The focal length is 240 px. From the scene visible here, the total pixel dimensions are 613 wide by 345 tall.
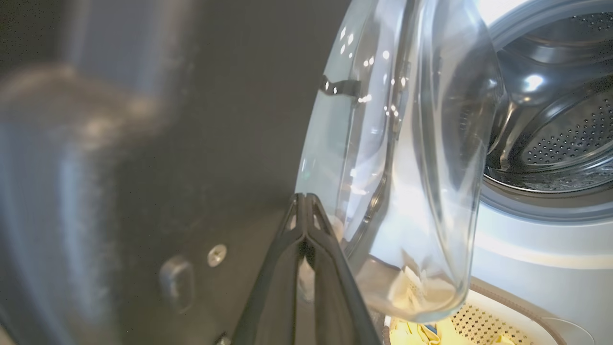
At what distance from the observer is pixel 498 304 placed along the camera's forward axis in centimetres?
44.1

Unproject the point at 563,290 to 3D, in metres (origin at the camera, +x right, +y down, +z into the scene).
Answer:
(0.458, 0.218, 0.387)

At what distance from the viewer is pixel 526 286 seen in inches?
16.76

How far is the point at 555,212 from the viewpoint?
14.31 inches

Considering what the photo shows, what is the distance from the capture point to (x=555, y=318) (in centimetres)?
41.4

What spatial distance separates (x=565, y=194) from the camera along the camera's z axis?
0.348m

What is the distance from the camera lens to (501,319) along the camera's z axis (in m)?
0.440

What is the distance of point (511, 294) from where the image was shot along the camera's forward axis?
445mm

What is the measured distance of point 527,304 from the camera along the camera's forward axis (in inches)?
16.94

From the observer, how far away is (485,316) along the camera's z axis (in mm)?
457

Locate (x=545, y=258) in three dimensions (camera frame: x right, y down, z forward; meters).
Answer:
(0.418, 0.158, 0.388)

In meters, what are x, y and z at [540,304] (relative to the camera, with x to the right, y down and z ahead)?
(0.450, 0.264, 0.422)
